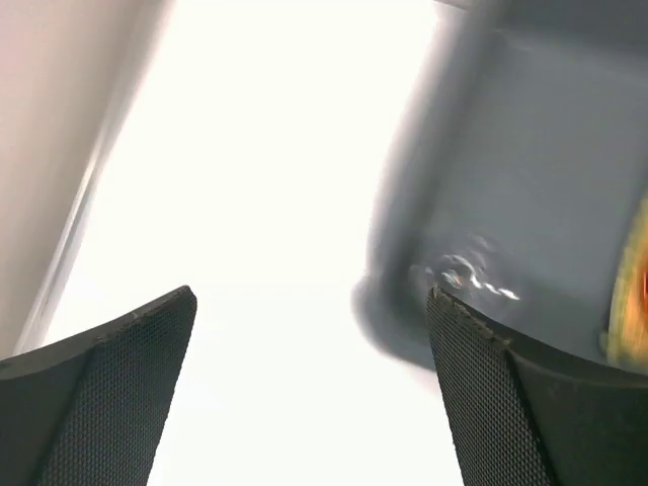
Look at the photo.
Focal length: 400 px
Who's farther from the camera here, point (x=581, y=216) or point (x=53, y=381)? Use a full sentence.
Comparing point (x=581, y=216) with point (x=53, y=381), the object at greater depth is point (x=581, y=216).
Point to a plastic bin, then give the depth in metres.
(x=547, y=152), 0.418 metres
what is distance between point (x=639, y=293) and point (x=438, y=23)
Tell me briefly.
From point (x=639, y=293) to point (x=438, y=23) it is 0.350 metres.
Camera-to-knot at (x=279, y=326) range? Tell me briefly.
I don't see a knot.
